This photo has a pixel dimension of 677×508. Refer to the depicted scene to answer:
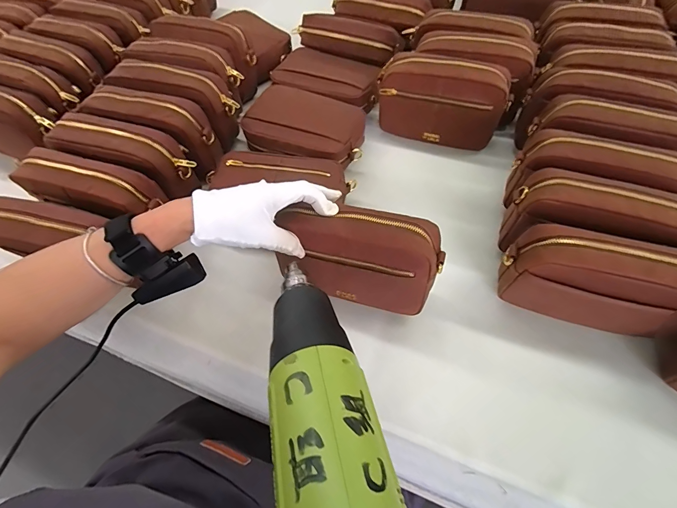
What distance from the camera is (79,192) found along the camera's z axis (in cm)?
42.0

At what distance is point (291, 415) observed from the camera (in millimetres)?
218

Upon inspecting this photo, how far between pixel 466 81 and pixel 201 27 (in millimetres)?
454

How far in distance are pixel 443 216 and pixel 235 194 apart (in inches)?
12.29

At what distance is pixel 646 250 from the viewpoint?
330 millimetres

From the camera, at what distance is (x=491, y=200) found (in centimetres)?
51.8

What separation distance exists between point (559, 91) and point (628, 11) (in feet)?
0.697

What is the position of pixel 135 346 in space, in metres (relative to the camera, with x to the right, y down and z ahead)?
(-0.264, 0.120, 0.449)

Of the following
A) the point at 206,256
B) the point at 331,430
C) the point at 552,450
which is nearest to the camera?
the point at 331,430

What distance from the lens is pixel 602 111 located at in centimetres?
43.1

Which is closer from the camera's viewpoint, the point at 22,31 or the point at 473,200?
the point at 473,200

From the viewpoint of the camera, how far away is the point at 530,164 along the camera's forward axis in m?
0.433

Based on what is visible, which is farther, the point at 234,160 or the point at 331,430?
the point at 234,160

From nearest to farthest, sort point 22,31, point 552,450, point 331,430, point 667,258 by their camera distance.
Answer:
point 331,430
point 667,258
point 552,450
point 22,31

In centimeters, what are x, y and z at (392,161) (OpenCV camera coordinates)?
(9.1, -15.6, 58.4)

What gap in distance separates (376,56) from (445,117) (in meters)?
0.197

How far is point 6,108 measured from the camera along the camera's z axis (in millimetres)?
517

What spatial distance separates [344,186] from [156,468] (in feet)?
1.378

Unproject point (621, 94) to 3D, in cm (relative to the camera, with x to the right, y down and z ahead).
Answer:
(36.8, -20.8, 44.8)

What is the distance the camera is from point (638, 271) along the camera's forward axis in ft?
1.061

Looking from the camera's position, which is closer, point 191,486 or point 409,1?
point 191,486

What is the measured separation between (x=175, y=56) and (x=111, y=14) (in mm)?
233

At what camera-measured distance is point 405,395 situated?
39.3cm
